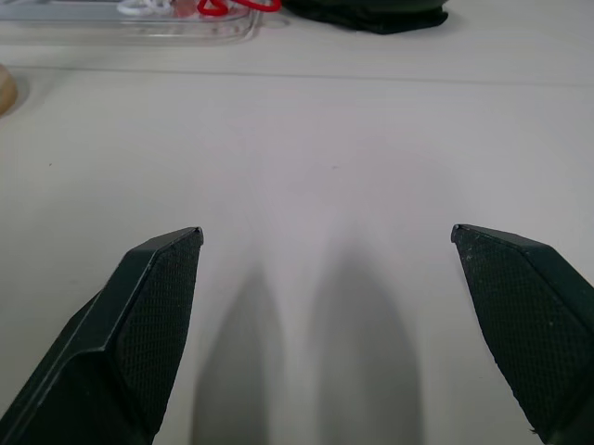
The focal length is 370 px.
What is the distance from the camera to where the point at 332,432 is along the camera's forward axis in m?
0.102

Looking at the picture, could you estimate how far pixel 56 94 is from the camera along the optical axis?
0.255 metres

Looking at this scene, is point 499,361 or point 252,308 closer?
point 499,361

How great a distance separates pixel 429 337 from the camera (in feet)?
0.391

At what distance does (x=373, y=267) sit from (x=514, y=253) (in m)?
0.070

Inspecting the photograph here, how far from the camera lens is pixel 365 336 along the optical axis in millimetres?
121

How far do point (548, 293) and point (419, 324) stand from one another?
6.2 cm

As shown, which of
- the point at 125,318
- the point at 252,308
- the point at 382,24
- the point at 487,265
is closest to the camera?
the point at 125,318

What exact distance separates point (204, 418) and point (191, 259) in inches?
1.85

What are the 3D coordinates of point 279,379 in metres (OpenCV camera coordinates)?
(-0.004, 0.048, 0.111)

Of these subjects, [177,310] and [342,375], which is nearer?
[177,310]

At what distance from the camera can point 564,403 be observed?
0.200ft

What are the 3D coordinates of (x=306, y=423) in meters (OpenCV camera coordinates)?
(0.004, 0.057, 0.103)

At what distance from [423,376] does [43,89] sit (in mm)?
299

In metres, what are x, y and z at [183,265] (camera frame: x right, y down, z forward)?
(-0.026, 0.010, 0.086)

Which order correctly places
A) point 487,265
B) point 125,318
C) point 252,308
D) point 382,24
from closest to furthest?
point 125,318 < point 487,265 < point 252,308 < point 382,24

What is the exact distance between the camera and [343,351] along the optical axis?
0.385 feet

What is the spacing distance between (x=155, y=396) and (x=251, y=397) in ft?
0.153

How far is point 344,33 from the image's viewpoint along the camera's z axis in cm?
38.1

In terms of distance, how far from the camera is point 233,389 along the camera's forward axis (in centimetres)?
10.9

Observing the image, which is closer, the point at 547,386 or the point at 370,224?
the point at 547,386

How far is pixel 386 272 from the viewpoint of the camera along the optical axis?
13.9 cm
